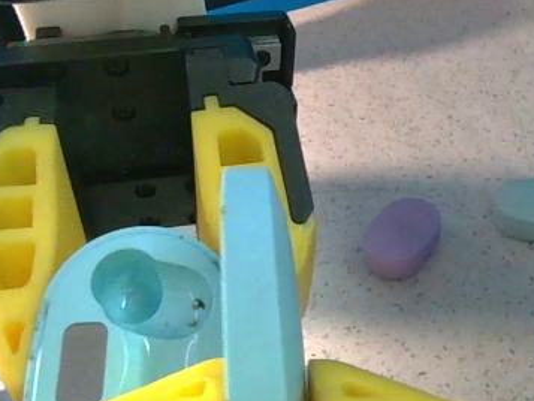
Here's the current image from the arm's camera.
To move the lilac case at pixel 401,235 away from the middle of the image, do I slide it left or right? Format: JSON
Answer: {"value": "right"}
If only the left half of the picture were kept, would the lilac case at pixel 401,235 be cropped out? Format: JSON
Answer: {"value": "yes"}
